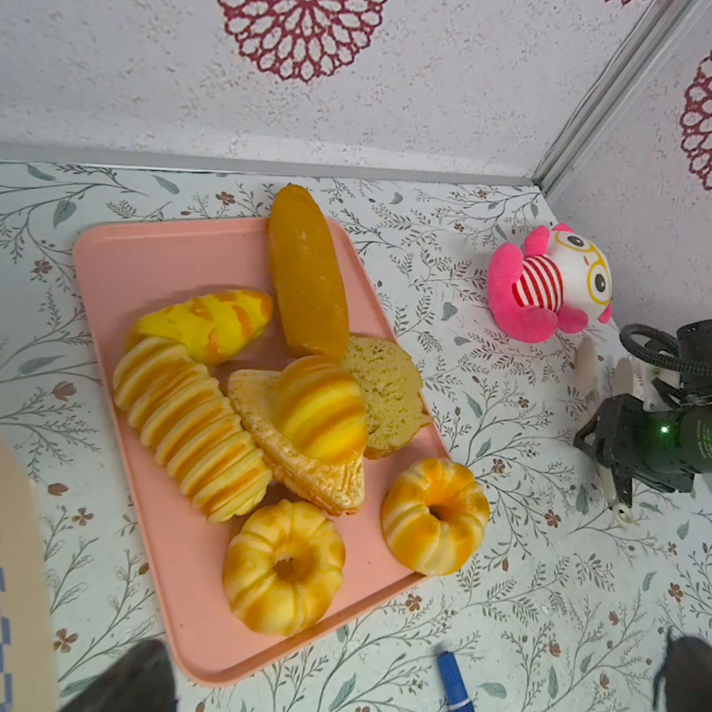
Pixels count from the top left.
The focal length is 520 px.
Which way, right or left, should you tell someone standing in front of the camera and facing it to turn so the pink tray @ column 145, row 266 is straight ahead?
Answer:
right
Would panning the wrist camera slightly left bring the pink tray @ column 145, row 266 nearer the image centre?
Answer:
yes
